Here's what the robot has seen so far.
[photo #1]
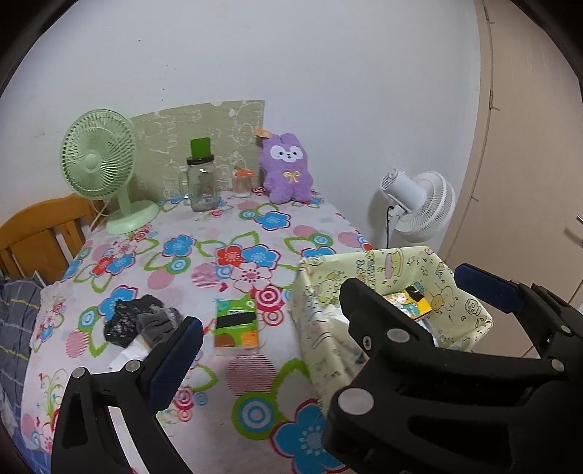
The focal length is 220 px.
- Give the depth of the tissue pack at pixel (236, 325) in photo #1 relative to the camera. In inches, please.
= 9.9
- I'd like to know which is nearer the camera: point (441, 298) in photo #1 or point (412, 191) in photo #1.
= point (441, 298) in photo #1
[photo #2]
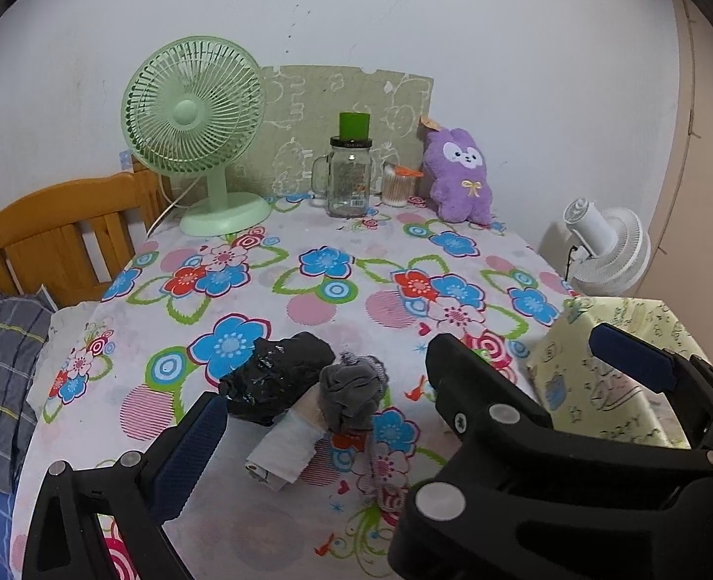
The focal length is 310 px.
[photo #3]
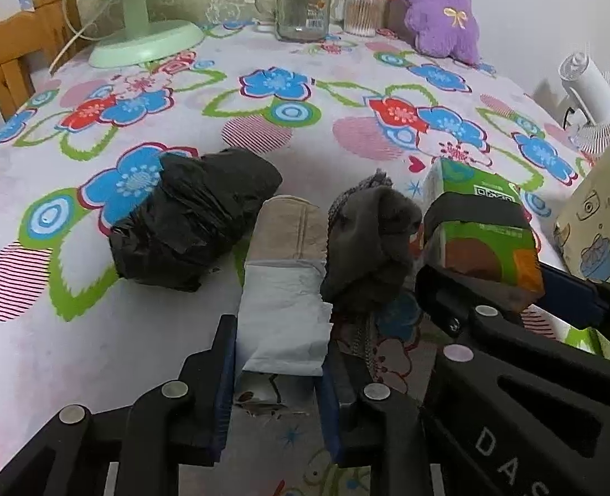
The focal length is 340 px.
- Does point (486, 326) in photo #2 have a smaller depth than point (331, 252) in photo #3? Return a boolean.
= False
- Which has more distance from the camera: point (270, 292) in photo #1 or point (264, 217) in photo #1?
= point (264, 217) in photo #1
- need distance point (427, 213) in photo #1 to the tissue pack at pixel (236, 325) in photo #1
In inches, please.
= 26.7
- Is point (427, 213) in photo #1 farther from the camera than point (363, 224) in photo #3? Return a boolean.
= True
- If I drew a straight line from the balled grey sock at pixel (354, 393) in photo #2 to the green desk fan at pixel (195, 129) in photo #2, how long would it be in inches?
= 14.7
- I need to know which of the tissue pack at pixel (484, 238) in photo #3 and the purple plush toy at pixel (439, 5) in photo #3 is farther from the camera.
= purple plush toy
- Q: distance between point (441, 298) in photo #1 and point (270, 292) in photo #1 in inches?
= 9.6
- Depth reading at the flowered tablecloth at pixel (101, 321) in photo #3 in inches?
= 5.4
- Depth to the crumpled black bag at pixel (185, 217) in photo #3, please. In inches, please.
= 5.7
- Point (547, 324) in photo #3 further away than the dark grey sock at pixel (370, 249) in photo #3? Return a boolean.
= True
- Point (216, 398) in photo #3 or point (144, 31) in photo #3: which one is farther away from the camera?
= point (144, 31) in photo #3
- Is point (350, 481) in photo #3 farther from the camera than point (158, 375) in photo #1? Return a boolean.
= True
